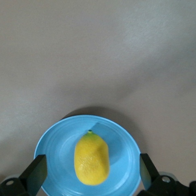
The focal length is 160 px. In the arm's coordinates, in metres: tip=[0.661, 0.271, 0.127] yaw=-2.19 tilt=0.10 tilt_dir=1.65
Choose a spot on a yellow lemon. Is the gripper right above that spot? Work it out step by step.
Yellow lemon: at (91, 159)
Going straight down, the gripper lands at: (101, 121)
Gap right in the picture ≈ -0.014 m
Gap up in the picture ≈ -0.046 m
Picture right, in the arm's axes = (cos(yaw), sin(yaw)) = (cos(-2.19), sin(-2.19)) = (-0.580, -0.814)
Picture up, in the arm's axes = (-sin(yaw), cos(yaw)) = (0.814, -0.580)
Move = gap right × picture right + gap up × picture up = -0.014 × (-0.580, -0.814) + (-0.046) × (0.814, -0.580) = (-0.029, 0.038) m
Goal = tip + move = (0.661, 0.271) + (-0.029, 0.038) = (0.632, 0.309) m
Distance to move = √((-0.029)² + 0.038²) = 0.048 m
Lined up (within 0.02 m)? 0.048 ≥ 0.02, so no
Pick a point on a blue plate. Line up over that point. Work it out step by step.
Blue plate: at (54, 155)
Going straight down, the gripper lands at: (101, 121)
Gap right in the picture ≈ -0.093 m
Gap up in the picture ≈ -0.070 m
Picture right, in the arm's axes = (cos(yaw), sin(yaw)) = (cos(-2.19), sin(-2.19)) = (-0.580, -0.814)
Picture up, in the arm's axes = (-sin(yaw), cos(yaw)) = (0.814, -0.580)
Move = gap right × picture right + gap up × picture up = -0.093 × (-0.580, -0.814) + (-0.070) × (0.814, -0.580) = (-0.003, 0.116) m
Goal = tip + move = (0.661, 0.271) + (-0.003, 0.116) = (0.658, 0.387) m
Distance to move = √((-0.003)² + 0.116²) = 0.116 m
Lined up to begin with (within 0.02 m)? 0.116 ≥ 0.02, so no
